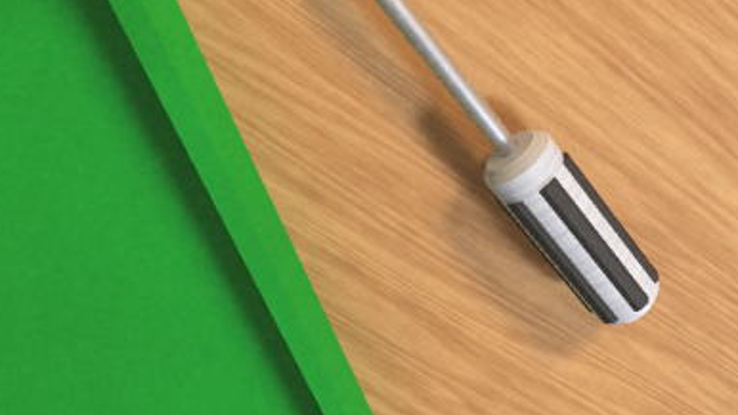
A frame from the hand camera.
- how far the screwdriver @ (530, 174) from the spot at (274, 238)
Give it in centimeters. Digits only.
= 7.8
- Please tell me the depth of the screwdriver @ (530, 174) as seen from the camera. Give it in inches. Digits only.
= 7.8
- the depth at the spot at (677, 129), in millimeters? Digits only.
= 213
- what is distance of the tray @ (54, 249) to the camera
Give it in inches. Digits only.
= 9.6
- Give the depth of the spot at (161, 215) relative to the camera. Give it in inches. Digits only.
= 9.3
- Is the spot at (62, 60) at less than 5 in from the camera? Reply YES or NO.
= NO
